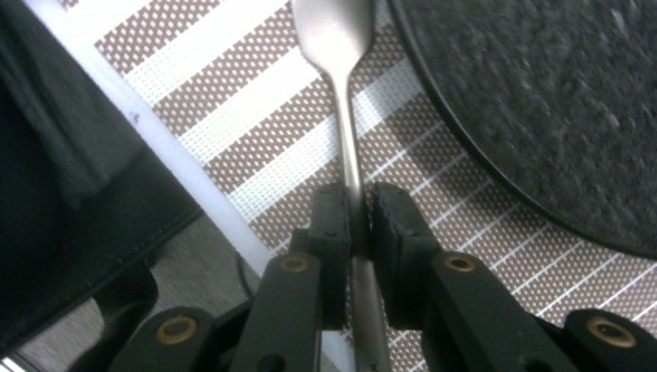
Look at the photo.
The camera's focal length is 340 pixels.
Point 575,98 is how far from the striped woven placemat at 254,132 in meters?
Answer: 0.094
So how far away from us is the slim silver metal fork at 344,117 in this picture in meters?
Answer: 0.100
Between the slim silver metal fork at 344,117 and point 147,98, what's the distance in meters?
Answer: 0.059
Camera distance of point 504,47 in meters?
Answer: 0.091
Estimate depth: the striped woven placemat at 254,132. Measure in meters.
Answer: 0.104
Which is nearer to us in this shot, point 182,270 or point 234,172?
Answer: point 234,172
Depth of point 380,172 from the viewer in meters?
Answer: 0.109
